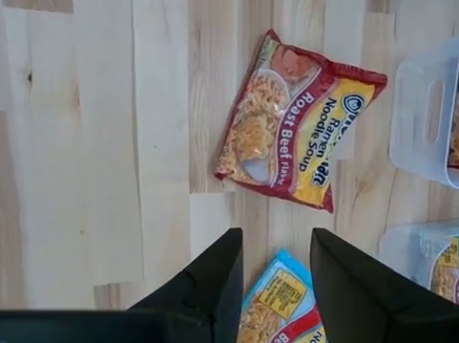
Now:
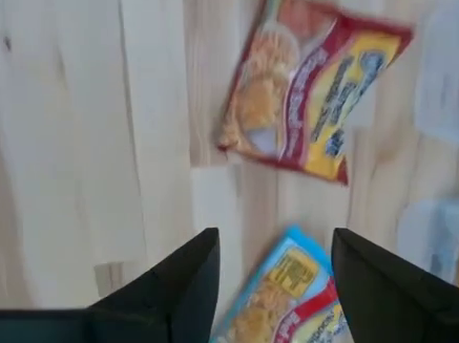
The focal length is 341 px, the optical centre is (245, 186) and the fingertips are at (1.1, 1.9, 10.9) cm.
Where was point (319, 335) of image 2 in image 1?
out of view
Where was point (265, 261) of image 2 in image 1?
[255, 283]
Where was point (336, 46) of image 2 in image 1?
[322, 89]
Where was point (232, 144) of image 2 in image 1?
[229, 173]
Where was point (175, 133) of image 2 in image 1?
[177, 162]
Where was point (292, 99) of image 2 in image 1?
[283, 134]
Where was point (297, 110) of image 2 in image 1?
[288, 144]
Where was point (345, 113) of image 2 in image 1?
[329, 148]
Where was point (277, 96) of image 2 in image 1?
[270, 131]
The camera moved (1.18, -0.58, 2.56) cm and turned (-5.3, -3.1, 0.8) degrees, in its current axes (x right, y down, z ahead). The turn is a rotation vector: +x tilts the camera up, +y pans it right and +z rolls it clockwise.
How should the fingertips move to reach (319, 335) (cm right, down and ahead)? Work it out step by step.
In image 1: out of view, so can't triangulate
Depth by eye ≈ 32.4 cm
Right of the camera ≈ 7.1 cm
Down from the camera ≈ 14.3 cm
From the fingertips = (right, down, depth) − fingertips = (7.1, 14.3, 32.4) − (1.1, 1.9, 10.9) = (6.0, 12.4, 21.5) cm
If I closed now, would that point be between the fingertips? no
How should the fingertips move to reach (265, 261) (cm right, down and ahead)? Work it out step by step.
In image 1: (255, 283)
Lens distortion: small
With the camera's turn undone = (255, 283) rotated by (5.3, 3.1, -0.8) degrees = (274, 250)
Parallax in y = 250 − 261 = -11 px
Pixels from centre = 250 − 186 = 64 px
Depth = (focal length × move down − pixels from centre × move ahead) / parallax = (341 × (-0.58) − 64 × 2.56) / (-11) = (-197.78 − 163.84) / (-11) = -361.62 / (-11) = 32.9 cm
Right of the camera = (x − centre x) × depth / focal length = (265 − 245) × 32.9 / 341 = 1.9 cm
Down from the camera = (y − centre y) × depth / focal length = (261 − 186) × 32.9 / 341 = 7.2 cm
From the fingertips = (right, down, depth) − fingertips = (1.9, 7.2, 32.9) − (1.1, 1.9, 10.9) = (0.8, 5.3, 22.0) cm
If I closed now, would that point be between the fingertips? no
